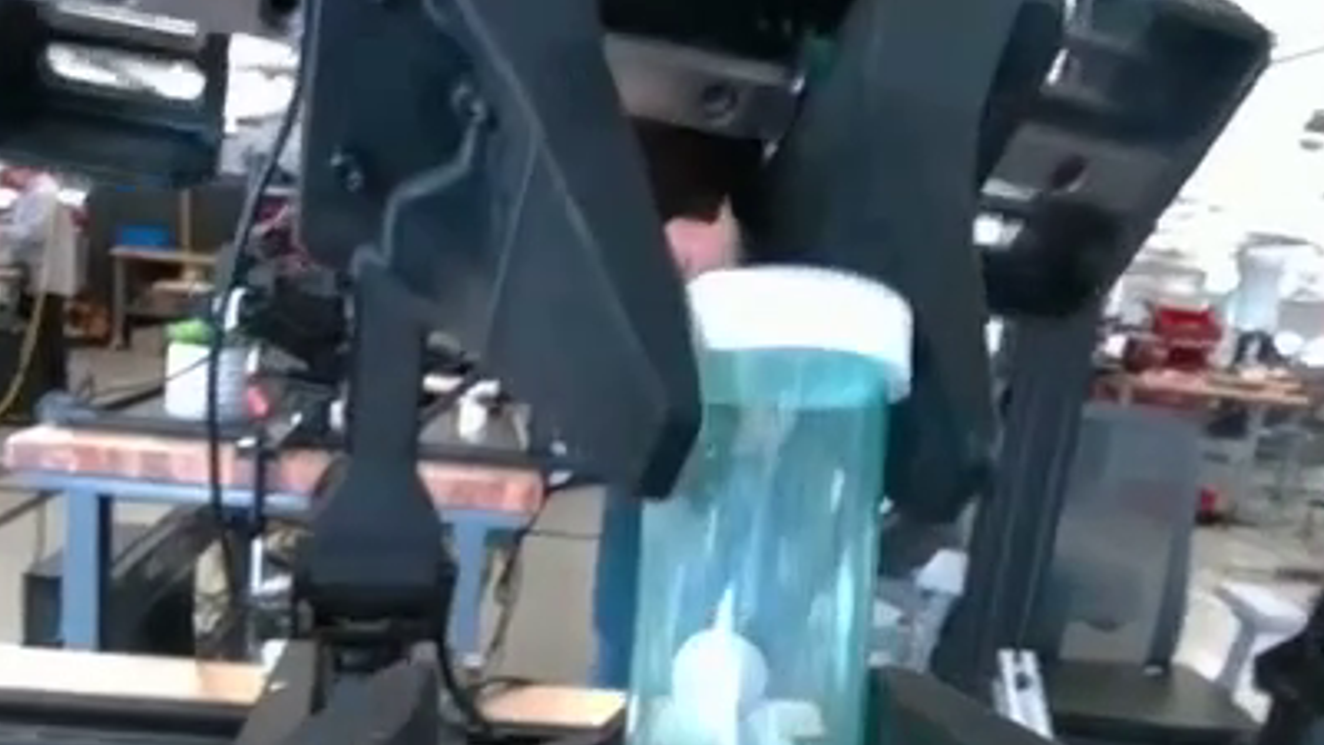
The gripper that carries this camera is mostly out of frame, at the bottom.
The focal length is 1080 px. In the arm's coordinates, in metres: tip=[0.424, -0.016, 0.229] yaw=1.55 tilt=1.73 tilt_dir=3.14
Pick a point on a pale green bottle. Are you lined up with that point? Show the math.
Pale green bottle: pixel (749, 673)
Where the gripper would land if it went straight down: (672, 719)
Offset right in the image ≈ 0.006 m
Offset up in the image ≈ -0.010 m, ignoring height (the point only appears above the landing spot because of the viewpoint)
Image right, in the arm's axes = (cos(yaw), sin(yaw)) = (cos(1.55), sin(1.55)) = (0.021, 1.000)
Image up, in the arm's axes = (-sin(yaw), cos(yaw)) = (-1.000, 0.021)
Move = offset right × image right + offset up × image up = 0.006 × (0.021, 1.000) + (-0.010) × (-1.000, 0.021) = (0.010, 0.006) m
New position = tip + move = (0.424, -0.016) + (0.010, 0.006) = (0.434, -0.010) m
Length of the move = √(0.010² + 0.006²) = 0.012 m
Lined up (within 0.02 m)? 0.012 < 0.02, so yes
